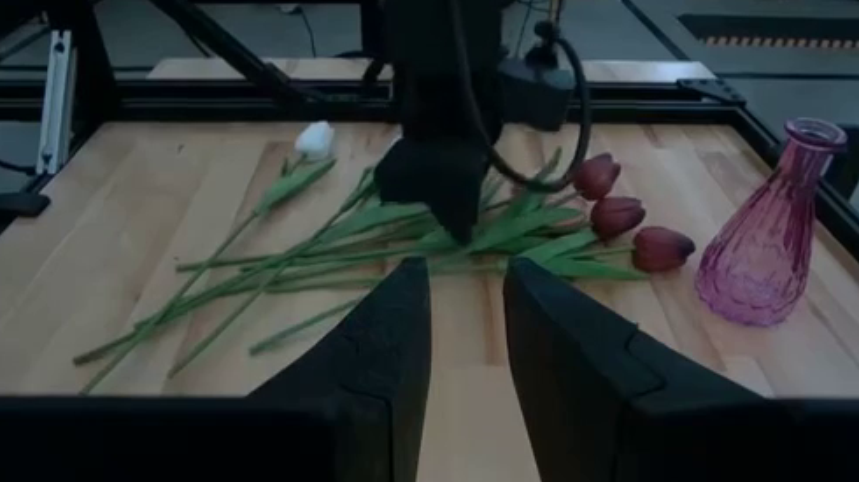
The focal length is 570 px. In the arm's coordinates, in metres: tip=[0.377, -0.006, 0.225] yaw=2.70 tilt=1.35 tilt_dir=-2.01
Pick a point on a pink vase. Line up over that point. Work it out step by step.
Pink vase: pixel (777, 223)
Where the gripper would land: below the image
Gap right in the image ≈ 0.228 m
Gap up in the image ≈ 0.223 m
Image right, in the arm's axes = (cos(yaw), sin(yaw)) = (cos(2.70), sin(2.70)) = (-0.904, 0.427)
Image up, in the arm's axes = (-sin(yaw), cos(yaw)) = (-0.427, -0.904)
Move = gap right × image right + gap up × image up = 0.228 × (-0.904, 0.427) + 0.223 × (-0.427, -0.904) = (-0.301, -0.104) m
Goal = tip + move = (0.377, -0.006) + (-0.301, -0.104) = (0.076, -0.110) m
Distance to move = √((-0.301)² + (-0.104)²) = 0.318 m
Lined up before the move (within 0.02 m)? 0.318 ≥ 0.02, so no
